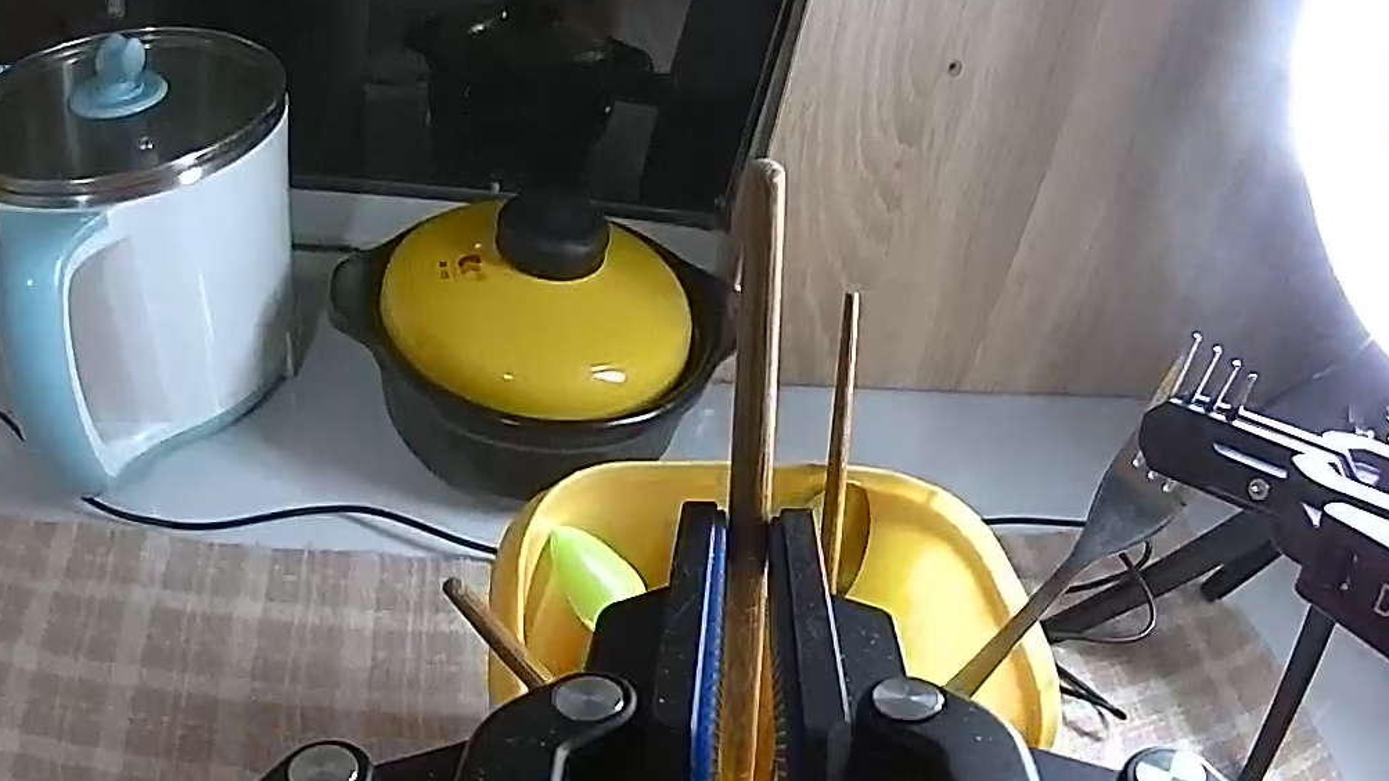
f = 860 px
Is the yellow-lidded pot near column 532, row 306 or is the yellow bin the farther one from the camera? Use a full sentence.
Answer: Between the yellow-lidded pot near column 532, row 306 and the yellow bin, the more distant from the lens is the yellow-lidded pot.
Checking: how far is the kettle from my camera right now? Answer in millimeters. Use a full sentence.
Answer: In camera coordinates, the kettle has a depth of 259 mm.
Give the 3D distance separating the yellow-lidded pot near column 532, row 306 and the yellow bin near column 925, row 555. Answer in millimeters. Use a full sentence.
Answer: The yellow-lidded pot near column 532, row 306 and the yellow bin near column 925, row 555 sit about 186 mm from each other.
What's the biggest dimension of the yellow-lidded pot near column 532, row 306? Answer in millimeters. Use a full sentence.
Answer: Judging from the image, the yellow-lidded pot near column 532, row 306 is about 140 mm long.
